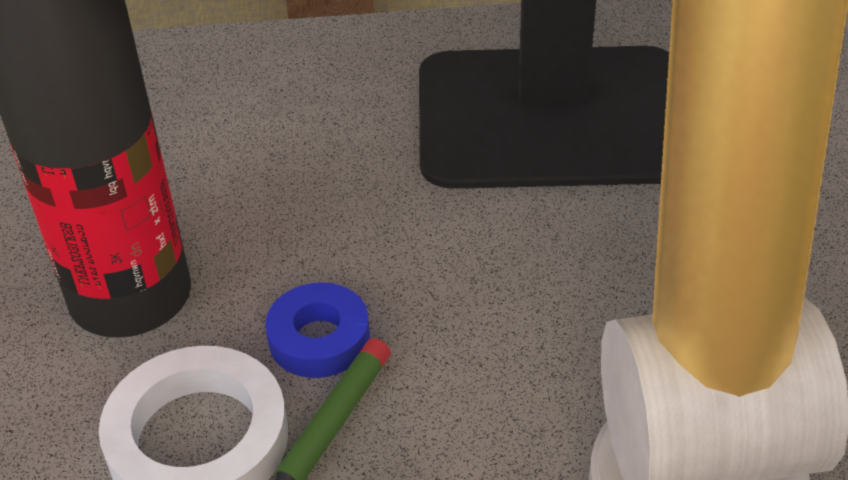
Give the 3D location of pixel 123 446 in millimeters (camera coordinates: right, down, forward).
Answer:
(-184, 126, 742)

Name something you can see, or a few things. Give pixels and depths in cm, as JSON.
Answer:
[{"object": "monitor", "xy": [544, 108], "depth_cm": 98.6}]

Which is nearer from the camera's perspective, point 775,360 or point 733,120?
point 733,120

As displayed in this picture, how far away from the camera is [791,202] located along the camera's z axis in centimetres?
54.9

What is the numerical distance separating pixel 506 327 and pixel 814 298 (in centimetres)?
21.6

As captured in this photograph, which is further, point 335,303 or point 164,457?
point 335,303

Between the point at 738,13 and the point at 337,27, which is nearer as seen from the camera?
the point at 738,13

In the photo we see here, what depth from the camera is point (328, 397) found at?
775 mm

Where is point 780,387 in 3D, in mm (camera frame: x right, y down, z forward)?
(180, 74, 611)

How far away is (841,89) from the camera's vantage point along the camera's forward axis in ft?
3.312

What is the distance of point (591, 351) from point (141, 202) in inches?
12.27

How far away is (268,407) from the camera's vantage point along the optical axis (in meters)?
0.760

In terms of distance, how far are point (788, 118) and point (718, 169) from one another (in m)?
0.038

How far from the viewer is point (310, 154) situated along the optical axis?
3.178 ft

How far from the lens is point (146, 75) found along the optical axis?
104.9 centimetres

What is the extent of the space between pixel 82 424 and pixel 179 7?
5.477 feet

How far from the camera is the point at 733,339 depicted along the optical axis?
59.0cm

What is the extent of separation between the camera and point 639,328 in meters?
0.633
